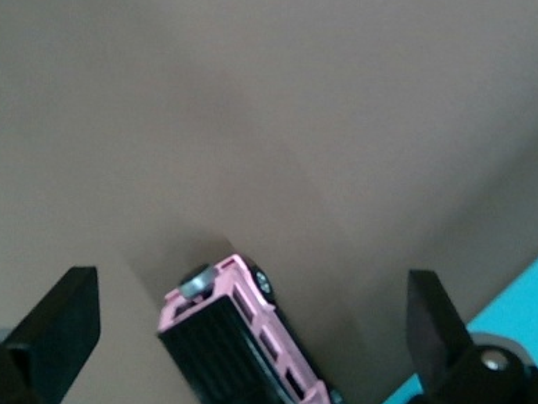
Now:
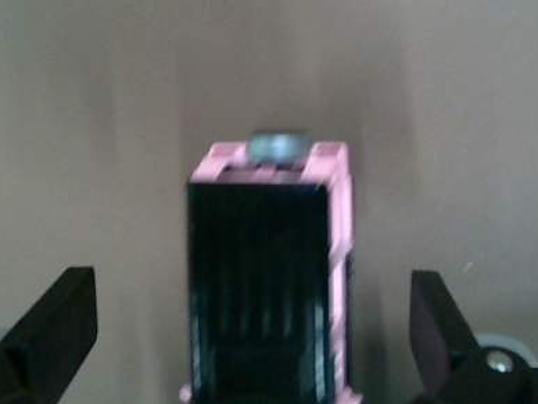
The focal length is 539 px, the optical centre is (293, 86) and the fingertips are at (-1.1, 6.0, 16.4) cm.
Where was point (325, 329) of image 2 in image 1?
[271, 369]
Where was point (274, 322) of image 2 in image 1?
[242, 378]
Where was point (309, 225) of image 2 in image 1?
[228, 321]
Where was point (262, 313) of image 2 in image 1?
[233, 378]
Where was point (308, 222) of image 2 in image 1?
[226, 320]
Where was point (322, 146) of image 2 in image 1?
[222, 265]
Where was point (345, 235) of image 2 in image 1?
[263, 303]
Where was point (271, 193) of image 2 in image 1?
[201, 314]
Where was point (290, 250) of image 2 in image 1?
[227, 338]
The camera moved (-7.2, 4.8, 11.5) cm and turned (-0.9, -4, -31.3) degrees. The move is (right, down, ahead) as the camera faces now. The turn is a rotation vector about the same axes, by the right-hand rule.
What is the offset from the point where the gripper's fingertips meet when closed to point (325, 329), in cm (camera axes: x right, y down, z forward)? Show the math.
In image 1: (271, 369)
Lens distortion: small
Corrected for the turn = (271, 369) rotated by (0.9, 4, 31.3) degrees = (168, 314)
Shift in x = 168 - 325 = -157 px
Pixels from centre = 168 - 293 = -125 px
Depth = (focal length * move right - pixels from centre * move ahead) / shift = (539 * (-7.2) - (-125) * 11.5) / (-157) = (-3880.8 - (-1437.5)) / (-157) = -2443.3 / (-157) = 15.6 cm
Right of the camera = (x - centre x) * depth / focal length = (325 - 293) * 15.6 / 539 = 0.9 cm
Down from the camera = (y - centre y) * depth / focal length = (329 - 86) * 15.6 / 539 = 7.0 cm
From the fingertips = (right, down, depth) - fingertips = (0.9, 7.0, 15.6) - (-1.1, 6.0, 16.4) = (2.0, 1.0, -0.8) cm
Between the fingers? yes
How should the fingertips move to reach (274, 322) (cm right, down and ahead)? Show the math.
In image 1: (242, 378)
Lens distortion: small
Corrected for the turn = (242, 378) rotated by (0.9, 4, 31.3) degrees = (139, 306)
Shift in x = 139 - 274 = -135 px
Pixels from centre = 139 - 293 = -154 px
Depth = (focal length * move right - pixels from centre * move ahead) / shift = (539 * (-7.2) - (-154) * 11.5) / (-135) = (-3880.8 - (-1771)) / (-135) = -2109.8 / (-135) = 15.6 cm
Right of the camera = (x - centre x) * depth / focal length = (274 - 293) * 15.6 / 539 = -0.5 cm
Down from the camera = (y - centre y) * depth / focal length = (322 - 86) * 15.6 / 539 = 6.8 cm
From the fingertips = (right, down, depth) - fingertips = (-0.5, 6.8, 15.6) - (-1.1, 6.0, 16.4) = (0.6, 0.8, -0.8) cm
Between the fingers? yes
